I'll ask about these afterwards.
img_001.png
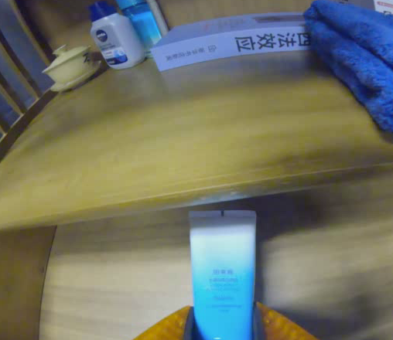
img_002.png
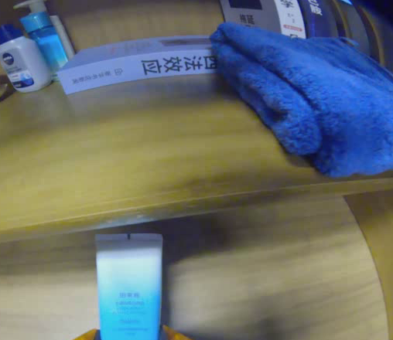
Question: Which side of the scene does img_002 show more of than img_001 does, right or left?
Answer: Right

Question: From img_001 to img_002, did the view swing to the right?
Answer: Yes

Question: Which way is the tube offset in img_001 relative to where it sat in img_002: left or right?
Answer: Right

